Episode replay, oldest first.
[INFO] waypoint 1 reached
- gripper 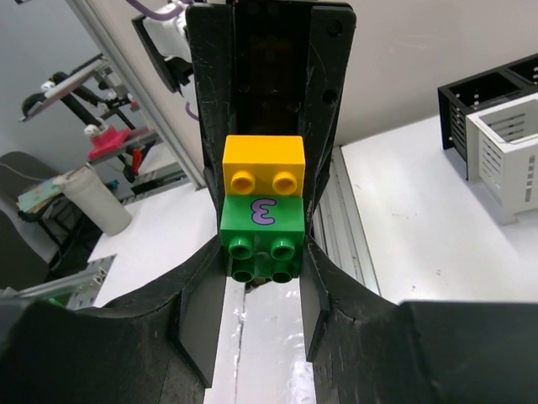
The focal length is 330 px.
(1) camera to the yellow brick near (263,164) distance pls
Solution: Approximately 12.4 cm.
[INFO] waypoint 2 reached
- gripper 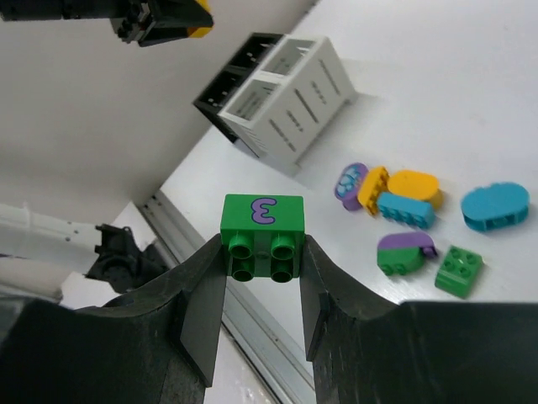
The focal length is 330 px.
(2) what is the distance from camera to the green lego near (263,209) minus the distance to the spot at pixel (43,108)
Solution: Approximately -51.5 cm.
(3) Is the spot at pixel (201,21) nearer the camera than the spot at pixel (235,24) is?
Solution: Yes.
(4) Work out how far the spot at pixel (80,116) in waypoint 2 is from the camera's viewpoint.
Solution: Approximately 68.7 cm.
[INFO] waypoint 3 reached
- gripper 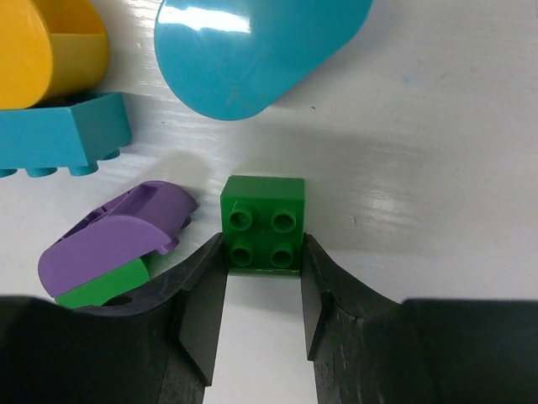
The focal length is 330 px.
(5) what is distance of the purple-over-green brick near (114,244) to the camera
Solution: Approximately 11.9 cm.
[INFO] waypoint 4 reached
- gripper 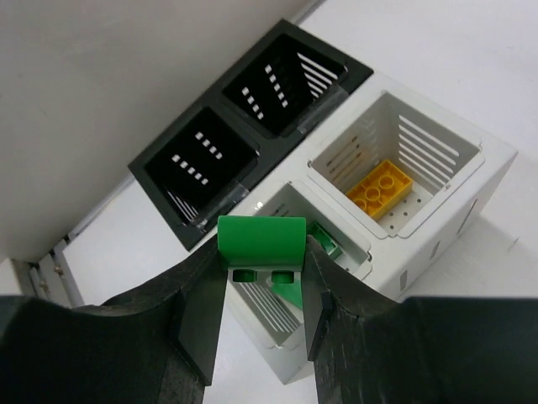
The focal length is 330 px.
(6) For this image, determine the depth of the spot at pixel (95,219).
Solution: Approximately 45.1 cm.
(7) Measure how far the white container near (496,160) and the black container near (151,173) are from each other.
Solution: Approximately 24.9 cm.
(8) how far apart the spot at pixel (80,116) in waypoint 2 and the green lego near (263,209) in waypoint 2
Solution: Approximately 71.2 cm.
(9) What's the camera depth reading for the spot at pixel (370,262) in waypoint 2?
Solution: Approximately 42.1 cm.
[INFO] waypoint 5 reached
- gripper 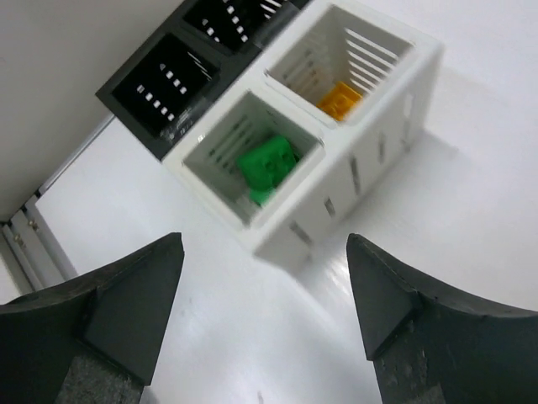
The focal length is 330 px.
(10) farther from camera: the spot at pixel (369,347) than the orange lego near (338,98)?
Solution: No.
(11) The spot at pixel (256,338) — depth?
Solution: Approximately 31.8 cm.
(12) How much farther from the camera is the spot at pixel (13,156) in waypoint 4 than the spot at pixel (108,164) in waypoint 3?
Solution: 24.6 cm.
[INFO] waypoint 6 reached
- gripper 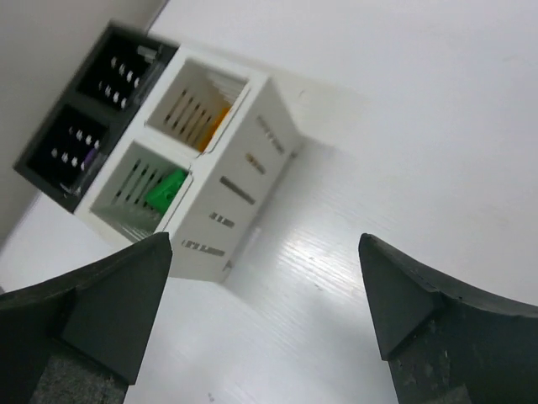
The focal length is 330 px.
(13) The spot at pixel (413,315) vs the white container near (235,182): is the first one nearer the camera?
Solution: Yes.
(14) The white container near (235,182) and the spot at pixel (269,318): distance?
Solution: Approximately 15.0 cm.
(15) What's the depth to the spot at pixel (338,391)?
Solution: Approximately 30.8 cm.
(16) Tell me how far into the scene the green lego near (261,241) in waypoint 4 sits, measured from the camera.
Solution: Approximately 12.0 cm.
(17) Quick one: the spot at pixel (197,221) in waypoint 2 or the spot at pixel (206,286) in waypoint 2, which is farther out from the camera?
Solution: The spot at pixel (197,221) in waypoint 2.
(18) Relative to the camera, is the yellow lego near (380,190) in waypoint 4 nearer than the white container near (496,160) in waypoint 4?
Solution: No.
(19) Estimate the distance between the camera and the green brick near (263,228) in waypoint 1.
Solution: Approximately 12.6 cm.
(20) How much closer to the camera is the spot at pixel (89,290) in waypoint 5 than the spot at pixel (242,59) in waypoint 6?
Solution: 37.2 cm.
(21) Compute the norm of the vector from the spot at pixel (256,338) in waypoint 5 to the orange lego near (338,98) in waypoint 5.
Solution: Approximately 24.5 cm.
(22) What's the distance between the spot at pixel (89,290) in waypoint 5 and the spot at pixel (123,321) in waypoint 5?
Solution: Approximately 1.7 cm.
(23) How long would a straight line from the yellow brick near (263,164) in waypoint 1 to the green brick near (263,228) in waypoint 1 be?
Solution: Approximately 2.4 cm.
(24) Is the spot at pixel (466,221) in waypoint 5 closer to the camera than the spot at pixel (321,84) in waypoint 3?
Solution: No.
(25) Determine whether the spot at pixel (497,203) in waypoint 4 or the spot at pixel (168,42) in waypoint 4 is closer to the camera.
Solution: The spot at pixel (497,203) in waypoint 4.
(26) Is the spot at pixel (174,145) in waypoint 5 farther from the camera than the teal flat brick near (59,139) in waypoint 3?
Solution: Yes.
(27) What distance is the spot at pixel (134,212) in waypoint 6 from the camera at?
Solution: Approximately 33.5 cm.
